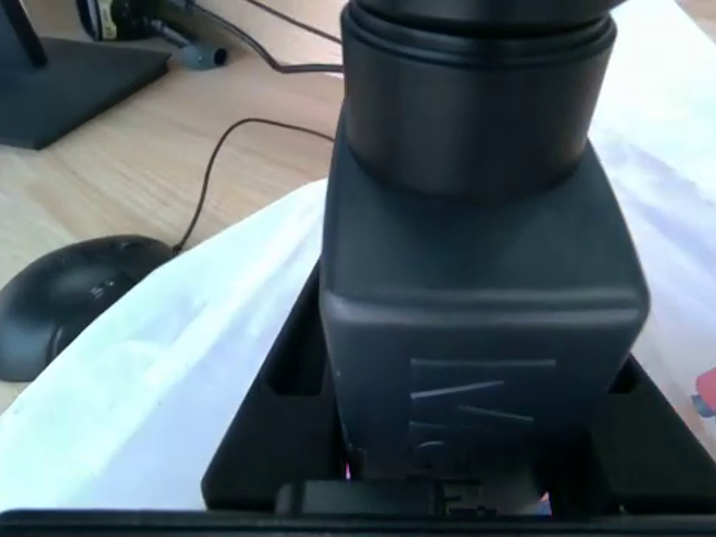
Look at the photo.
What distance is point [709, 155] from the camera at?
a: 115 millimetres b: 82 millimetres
a
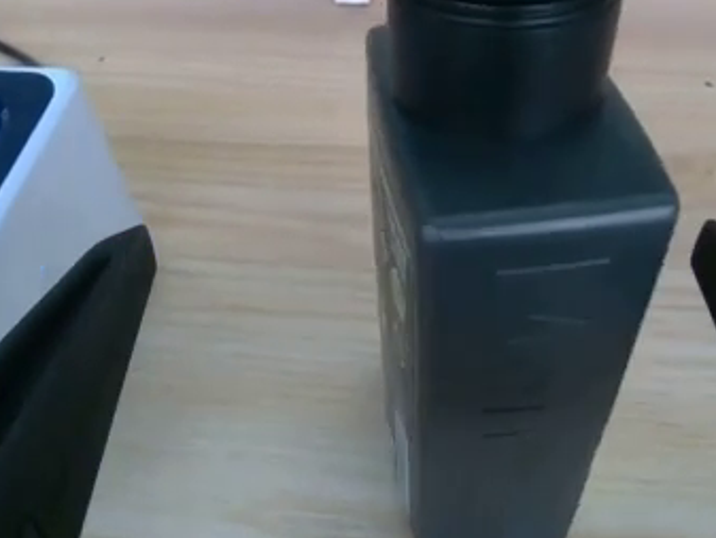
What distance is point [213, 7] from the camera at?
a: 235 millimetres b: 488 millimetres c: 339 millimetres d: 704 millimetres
c
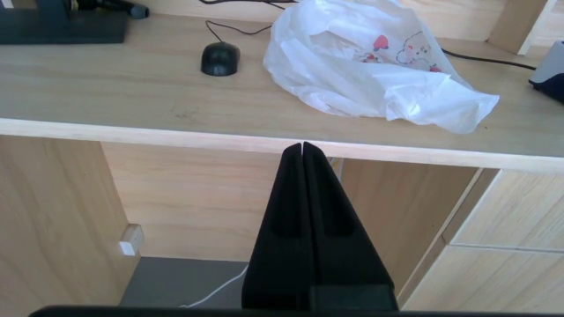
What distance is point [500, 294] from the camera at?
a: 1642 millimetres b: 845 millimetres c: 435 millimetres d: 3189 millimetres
c
